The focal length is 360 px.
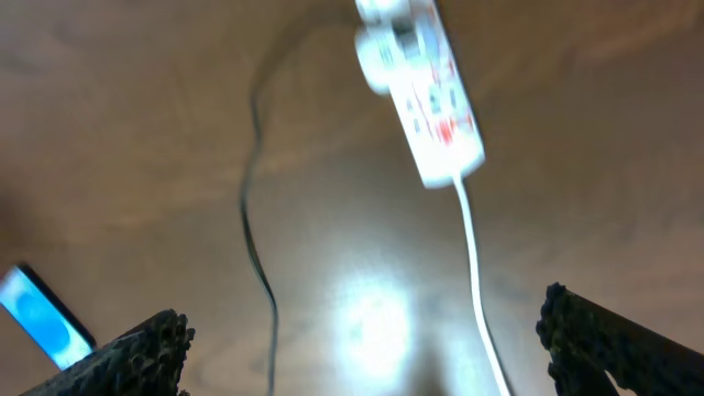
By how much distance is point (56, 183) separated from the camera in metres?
0.468

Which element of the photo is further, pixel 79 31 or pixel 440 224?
pixel 79 31

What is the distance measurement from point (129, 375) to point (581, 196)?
1.276 feet

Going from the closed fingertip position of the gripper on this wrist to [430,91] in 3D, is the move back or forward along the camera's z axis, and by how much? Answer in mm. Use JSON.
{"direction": "forward", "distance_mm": 239}

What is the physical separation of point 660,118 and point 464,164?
0.593 feet

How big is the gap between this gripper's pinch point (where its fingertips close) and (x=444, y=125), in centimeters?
27.7

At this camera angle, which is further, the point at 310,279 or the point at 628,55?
the point at 310,279

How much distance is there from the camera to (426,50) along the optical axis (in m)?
0.300

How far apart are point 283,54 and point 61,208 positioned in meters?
0.369

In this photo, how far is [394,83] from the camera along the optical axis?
0.311 metres

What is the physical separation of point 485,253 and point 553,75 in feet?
0.609

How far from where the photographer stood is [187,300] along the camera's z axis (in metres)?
0.458

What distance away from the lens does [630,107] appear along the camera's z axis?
12.85 inches

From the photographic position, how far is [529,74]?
0.339 metres

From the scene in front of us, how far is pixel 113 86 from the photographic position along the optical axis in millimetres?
429

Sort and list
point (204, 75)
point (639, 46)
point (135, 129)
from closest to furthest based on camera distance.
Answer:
point (639, 46) < point (204, 75) < point (135, 129)

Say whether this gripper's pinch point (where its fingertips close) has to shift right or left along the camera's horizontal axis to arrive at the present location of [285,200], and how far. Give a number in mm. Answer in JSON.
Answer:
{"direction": "left", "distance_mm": 72}

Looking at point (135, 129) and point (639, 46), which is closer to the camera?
point (639, 46)

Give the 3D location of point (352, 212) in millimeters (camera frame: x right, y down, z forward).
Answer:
(4, 18, 396)

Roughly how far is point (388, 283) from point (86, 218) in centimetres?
40.4

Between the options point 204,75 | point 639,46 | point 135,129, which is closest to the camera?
point 639,46

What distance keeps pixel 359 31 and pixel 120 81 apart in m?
0.294

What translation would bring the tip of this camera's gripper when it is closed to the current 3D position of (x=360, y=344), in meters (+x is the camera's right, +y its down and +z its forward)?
(0.014, 0.141, 0.326)

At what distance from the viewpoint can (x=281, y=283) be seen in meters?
0.427

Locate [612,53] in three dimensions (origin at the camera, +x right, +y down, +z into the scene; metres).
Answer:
(0.241, -0.131, 0.323)

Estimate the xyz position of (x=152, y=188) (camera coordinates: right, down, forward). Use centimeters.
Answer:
(-24.4, -1.0, 44.1)

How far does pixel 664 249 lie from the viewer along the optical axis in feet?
1.114
